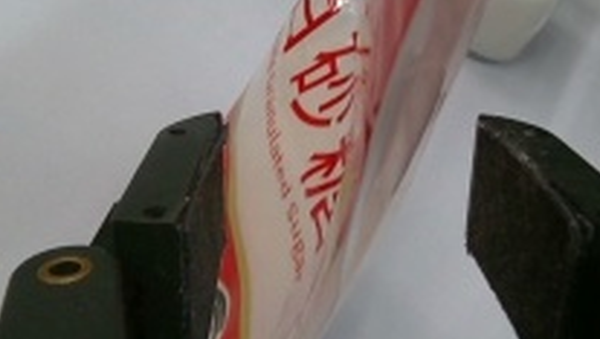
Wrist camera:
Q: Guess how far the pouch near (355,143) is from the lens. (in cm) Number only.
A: 12.3
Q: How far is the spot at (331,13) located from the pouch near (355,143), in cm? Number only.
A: 3.7
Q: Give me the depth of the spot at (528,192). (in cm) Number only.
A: 9.0
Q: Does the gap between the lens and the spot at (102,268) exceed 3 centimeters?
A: Yes.
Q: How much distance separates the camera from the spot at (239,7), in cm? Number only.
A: 29.7
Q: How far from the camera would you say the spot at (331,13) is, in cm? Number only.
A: 14.4
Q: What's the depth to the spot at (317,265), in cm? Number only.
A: 12.7
